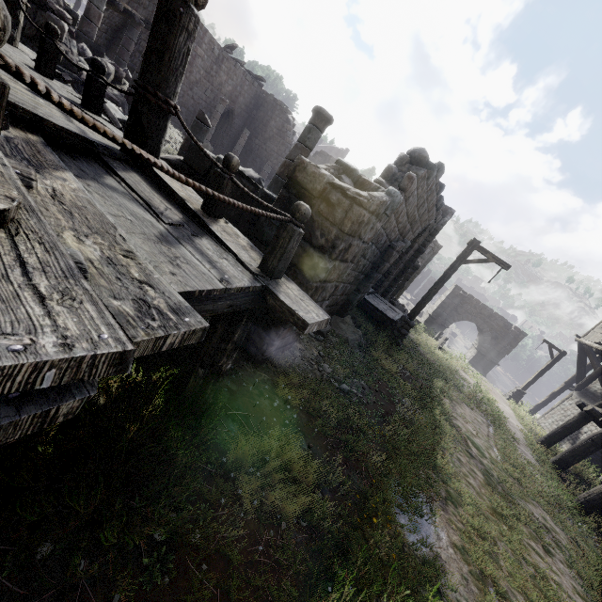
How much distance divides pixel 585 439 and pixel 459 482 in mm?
9051

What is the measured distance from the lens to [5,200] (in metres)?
1.23

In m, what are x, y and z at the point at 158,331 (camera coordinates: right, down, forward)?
(-0.75, 0.16, 1.58)

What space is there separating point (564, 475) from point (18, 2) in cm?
1968

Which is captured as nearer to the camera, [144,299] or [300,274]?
[144,299]

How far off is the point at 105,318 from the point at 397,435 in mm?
6089

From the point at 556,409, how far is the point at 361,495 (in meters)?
22.7

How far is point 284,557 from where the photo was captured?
2740 mm

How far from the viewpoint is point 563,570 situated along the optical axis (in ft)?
17.0

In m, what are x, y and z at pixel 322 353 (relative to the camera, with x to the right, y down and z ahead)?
(0.49, 1.22, 7.01)

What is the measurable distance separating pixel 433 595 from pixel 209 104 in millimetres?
29019

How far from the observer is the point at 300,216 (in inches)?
113

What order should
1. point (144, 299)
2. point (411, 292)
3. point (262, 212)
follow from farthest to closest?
1. point (411, 292)
2. point (262, 212)
3. point (144, 299)

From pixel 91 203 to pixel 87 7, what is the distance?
46.7 feet

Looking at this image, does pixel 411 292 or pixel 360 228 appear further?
pixel 411 292

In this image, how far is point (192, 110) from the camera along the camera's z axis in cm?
2295

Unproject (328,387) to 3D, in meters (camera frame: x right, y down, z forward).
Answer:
(0.55, 1.71, 5.98)

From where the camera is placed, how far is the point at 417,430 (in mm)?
6418

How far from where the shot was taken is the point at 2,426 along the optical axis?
37.2 inches

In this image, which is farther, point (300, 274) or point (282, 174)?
point (282, 174)

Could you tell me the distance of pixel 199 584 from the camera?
2.24 meters

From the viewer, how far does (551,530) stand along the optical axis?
20.4 feet

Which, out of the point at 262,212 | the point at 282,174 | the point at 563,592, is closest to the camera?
the point at 262,212
